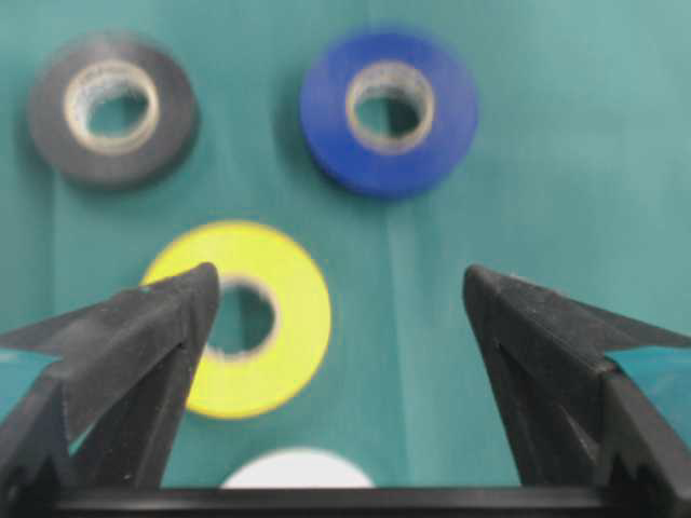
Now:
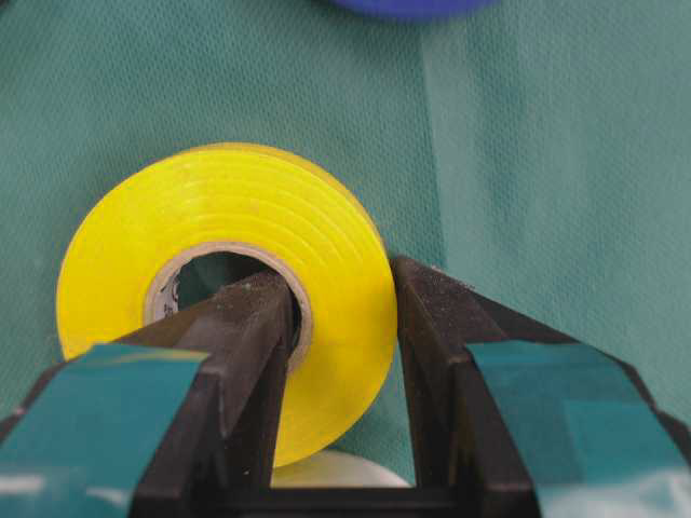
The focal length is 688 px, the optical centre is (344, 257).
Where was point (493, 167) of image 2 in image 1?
[427, 281]
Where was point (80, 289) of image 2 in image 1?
hidden
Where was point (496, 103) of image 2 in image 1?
[428, 246]
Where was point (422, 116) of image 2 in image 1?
[388, 250]
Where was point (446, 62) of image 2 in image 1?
[401, 223]
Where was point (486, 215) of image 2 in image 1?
[422, 308]
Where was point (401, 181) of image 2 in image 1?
[374, 285]
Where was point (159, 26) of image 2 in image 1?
[249, 192]
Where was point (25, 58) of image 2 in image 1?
[173, 202]
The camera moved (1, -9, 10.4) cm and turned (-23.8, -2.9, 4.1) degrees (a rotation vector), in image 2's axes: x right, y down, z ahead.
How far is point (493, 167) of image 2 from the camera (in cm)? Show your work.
In image 1: (427, 281)
Lens distortion: small
Without the rotation = (427, 281) rotated by (23.8, 2.9, -4.1) degrees = (462, -27)
Shift in y = -27 − 167 = -194 px
Pixels from centre = -27 − 257 = -284 px
Depth = (focal length × move down − pixels from centre × move ahead) ÷ shift = (688 × (-9) − (-284) × 10.4) ÷ (-194) = (-6192 − (-2953.6)) ÷ (-194) = -3238.4 ÷ (-194) = 16.7 cm
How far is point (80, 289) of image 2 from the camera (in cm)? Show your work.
In image 1: hidden, so can't triangulate
Depth ≈ 14.7 cm
